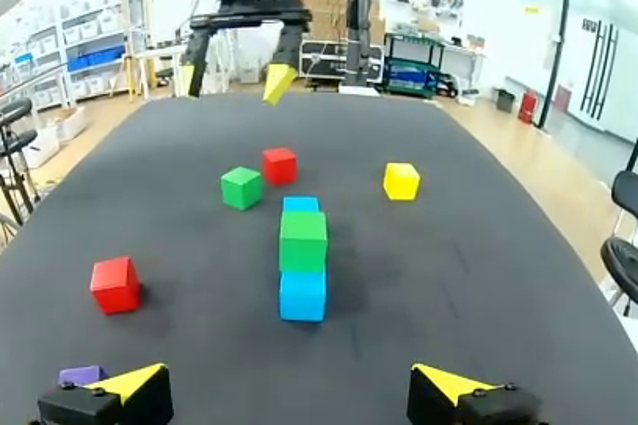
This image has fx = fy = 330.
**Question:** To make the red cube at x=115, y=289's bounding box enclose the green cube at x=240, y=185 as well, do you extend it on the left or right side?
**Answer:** Right.

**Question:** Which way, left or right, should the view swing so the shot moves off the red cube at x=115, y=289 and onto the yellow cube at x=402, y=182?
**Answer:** Right.

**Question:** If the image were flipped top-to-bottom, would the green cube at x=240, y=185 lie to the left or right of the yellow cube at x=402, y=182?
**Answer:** Left.

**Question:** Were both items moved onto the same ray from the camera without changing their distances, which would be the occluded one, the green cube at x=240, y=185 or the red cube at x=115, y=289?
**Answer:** The green cube.

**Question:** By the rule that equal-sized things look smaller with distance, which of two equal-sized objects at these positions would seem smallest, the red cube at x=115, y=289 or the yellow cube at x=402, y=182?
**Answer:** The yellow cube.

